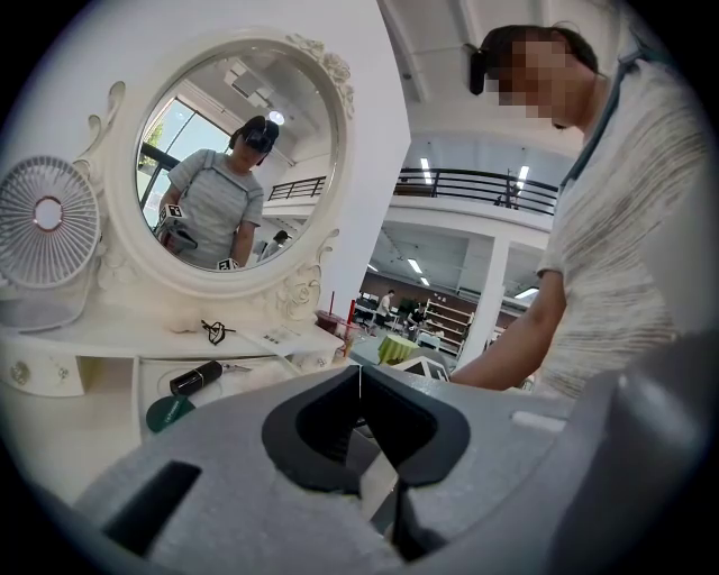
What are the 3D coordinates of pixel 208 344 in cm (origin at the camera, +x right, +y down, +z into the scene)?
(-24.6, 9.8, 21.2)

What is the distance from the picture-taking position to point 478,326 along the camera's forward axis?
1.976 meters

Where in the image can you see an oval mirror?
(229, 167)

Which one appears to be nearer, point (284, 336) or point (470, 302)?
point (284, 336)

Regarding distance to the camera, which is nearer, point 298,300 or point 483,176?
point 298,300

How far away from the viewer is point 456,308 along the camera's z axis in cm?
428.9

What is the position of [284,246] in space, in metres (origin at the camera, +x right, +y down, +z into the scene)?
(-0.199, -0.098, 0.420)

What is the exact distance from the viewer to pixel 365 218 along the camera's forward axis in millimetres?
705

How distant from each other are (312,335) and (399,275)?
4.775 metres

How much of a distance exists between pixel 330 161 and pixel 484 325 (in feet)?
8.093

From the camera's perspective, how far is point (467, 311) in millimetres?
4117

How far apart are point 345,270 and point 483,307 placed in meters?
2.174

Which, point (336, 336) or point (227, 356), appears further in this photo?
point (336, 336)

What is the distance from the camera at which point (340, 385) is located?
8.3 centimetres

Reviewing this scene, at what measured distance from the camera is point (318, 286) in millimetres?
521

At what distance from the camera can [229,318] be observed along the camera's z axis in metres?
0.311

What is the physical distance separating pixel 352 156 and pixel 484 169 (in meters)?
4.427

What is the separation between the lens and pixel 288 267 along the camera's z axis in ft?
1.350
